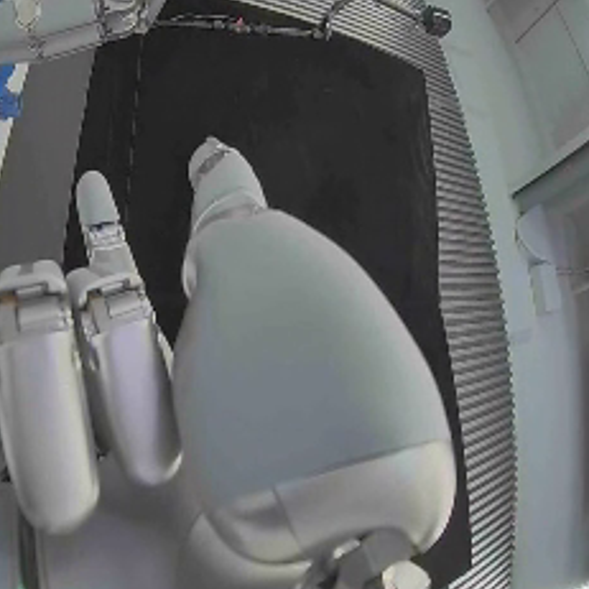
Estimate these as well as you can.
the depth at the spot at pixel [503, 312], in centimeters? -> 167.5
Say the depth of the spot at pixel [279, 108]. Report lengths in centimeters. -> 106.5
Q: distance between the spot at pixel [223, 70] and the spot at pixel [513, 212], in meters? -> 1.817
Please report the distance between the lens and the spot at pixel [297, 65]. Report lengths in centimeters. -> 110.7
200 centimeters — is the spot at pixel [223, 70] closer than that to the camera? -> Yes
